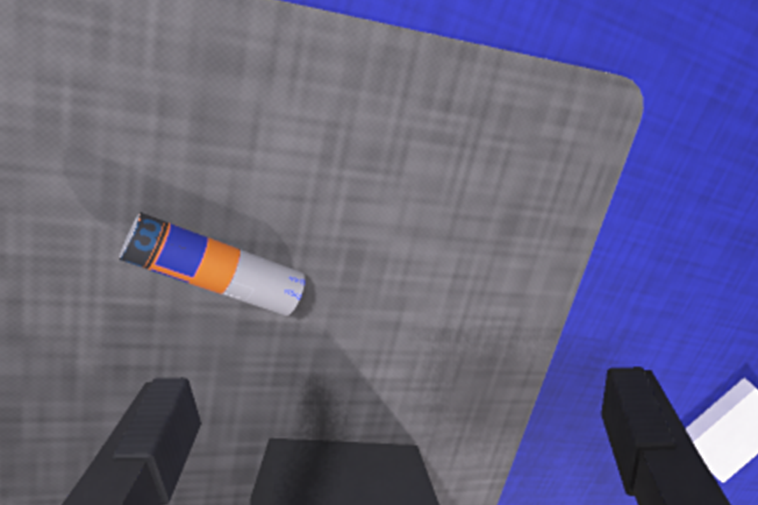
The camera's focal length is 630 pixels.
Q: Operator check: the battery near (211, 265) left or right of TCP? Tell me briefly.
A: left
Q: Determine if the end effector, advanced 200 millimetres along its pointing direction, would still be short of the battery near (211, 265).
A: No.
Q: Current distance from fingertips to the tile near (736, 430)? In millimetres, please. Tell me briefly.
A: Looks like 321 millimetres.
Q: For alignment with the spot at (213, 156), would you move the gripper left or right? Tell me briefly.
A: Easy: left.
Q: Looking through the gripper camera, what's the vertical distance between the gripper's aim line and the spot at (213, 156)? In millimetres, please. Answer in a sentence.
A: Offset is 11 millimetres up.
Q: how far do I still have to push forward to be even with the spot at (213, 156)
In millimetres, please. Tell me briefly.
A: 107 millimetres from the fingertips.
